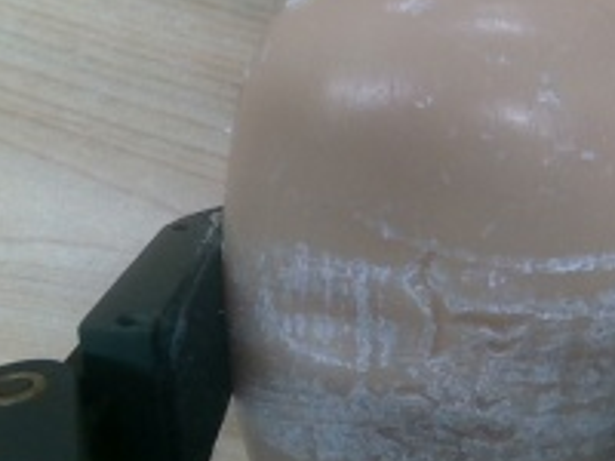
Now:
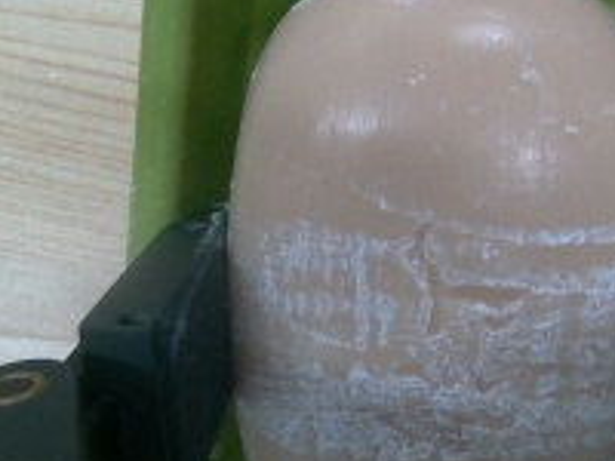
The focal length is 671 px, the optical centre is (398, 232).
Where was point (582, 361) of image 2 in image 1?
moved
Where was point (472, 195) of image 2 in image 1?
moved
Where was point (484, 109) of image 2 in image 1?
moved
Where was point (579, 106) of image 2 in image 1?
moved
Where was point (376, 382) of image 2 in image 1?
moved
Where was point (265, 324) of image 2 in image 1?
moved
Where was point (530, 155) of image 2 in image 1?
moved
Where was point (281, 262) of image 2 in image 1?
moved
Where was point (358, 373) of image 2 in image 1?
moved
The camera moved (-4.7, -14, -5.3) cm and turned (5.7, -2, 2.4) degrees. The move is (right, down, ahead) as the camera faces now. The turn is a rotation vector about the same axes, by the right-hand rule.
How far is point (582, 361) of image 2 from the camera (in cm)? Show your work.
Same point in image 1: it moved, so can't triangulate
Depth by eye ≈ 7.7 cm
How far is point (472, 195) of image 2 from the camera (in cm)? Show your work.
Same point in image 1: it moved, so can't triangulate
Depth by eye ≈ 7.0 cm
